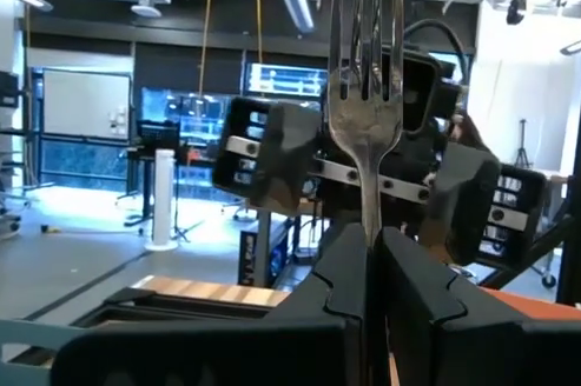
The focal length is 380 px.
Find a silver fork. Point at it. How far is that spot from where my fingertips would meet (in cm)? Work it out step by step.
Where the fingertips would meet: pixel (374, 244), depth ≈ 11.0 cm
Silver fork: pixel (364, 115), depth ≈ 10.9 cm
Forward = object depth - fingertip depth = 10.9 - 11.0 = -0.1 cm
Right of the fingertips ≈ -0.3 cm
Down from the fingertips ≈ -3.7 cm
Total distance = sqrt(forward^2 + right^2 + down^2) = sqrt((-0.1)^2 + (-0.3)^2 + (-3.7)^2) = 3.7 cm
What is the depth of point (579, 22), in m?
4.028
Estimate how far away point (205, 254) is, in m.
3.164
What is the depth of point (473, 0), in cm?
446.5
